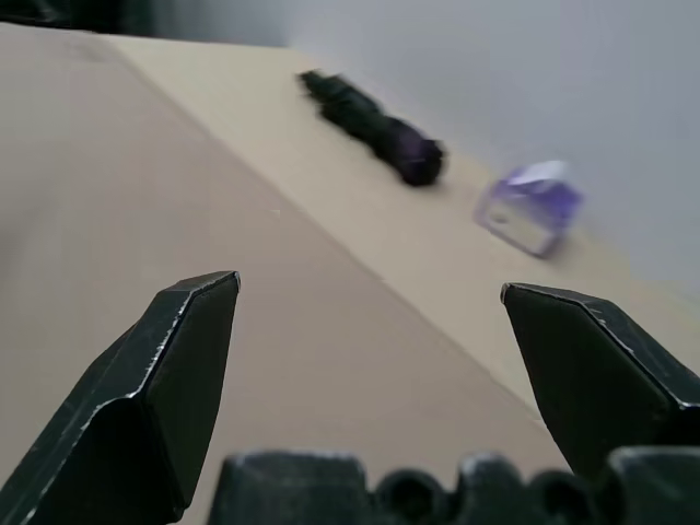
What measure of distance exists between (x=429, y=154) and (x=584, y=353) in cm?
50.1

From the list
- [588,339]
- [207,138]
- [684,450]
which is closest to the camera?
[684,450]

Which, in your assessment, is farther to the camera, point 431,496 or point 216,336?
point 216,336

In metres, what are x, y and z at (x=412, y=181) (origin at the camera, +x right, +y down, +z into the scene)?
(0.085, -0.104, 0.555)

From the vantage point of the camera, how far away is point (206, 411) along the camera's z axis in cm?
7.6

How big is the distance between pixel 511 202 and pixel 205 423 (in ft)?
1.65

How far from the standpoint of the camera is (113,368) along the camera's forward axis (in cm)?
6.0

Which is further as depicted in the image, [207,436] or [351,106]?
[351,106]

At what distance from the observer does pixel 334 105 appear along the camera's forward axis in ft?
1.99

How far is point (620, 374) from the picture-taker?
0.07 metres

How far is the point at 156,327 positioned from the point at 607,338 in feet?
0.23

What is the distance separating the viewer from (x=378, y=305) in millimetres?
357

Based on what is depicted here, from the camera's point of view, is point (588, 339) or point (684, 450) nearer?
point (684, 450)

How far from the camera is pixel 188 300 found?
0.244 feet

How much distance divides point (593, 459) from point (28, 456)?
84 millimetres

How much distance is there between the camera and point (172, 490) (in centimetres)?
6.5

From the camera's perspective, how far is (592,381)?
0.07 meters

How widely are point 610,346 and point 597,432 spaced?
0.59 inches

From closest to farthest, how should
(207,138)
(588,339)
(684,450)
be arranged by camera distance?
1. (684,450)
2. (588,339)
3. (207,138)

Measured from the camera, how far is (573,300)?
0.256 feet

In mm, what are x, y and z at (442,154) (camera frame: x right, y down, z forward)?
(125, -140, 561)

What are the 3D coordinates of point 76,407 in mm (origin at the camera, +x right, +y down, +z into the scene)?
(-36, 19, 56)
